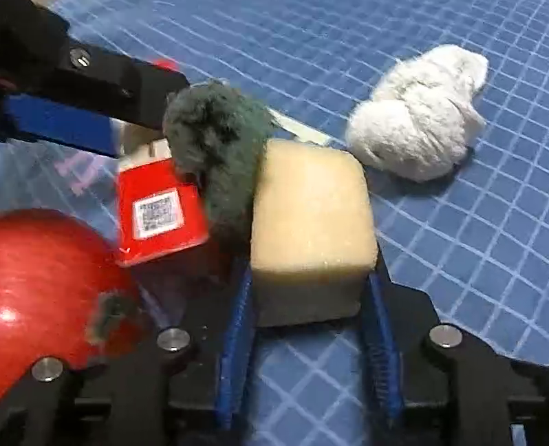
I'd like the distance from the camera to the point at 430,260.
14.7 cm
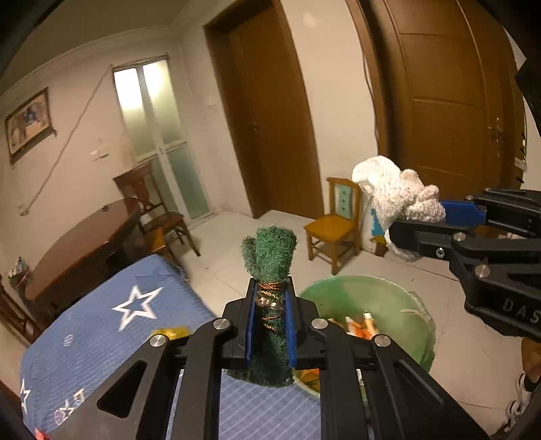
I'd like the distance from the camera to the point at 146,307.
35.1 cm
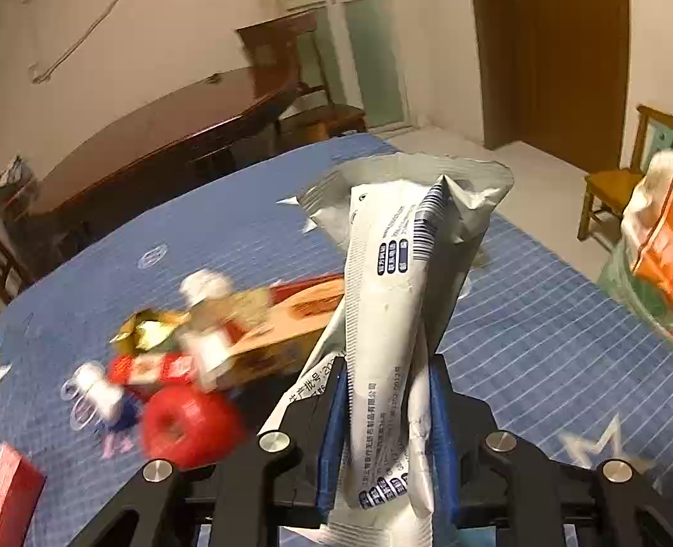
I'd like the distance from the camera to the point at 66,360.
37.9 cm
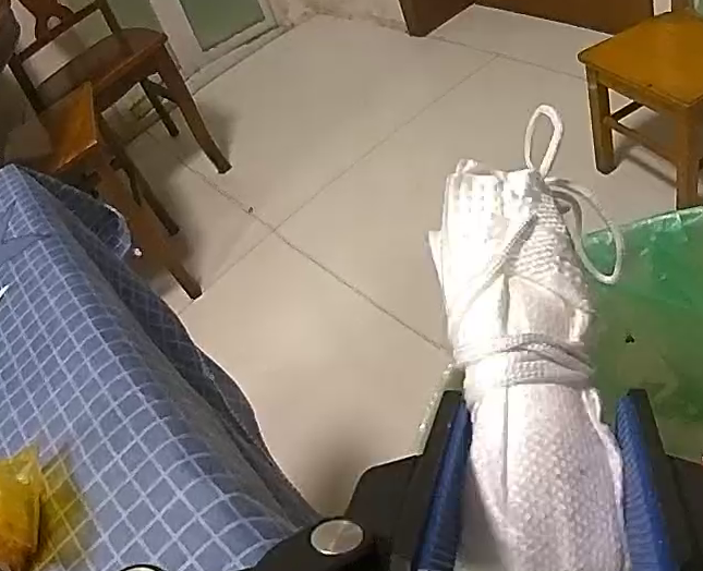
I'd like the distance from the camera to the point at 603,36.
153.7 cm
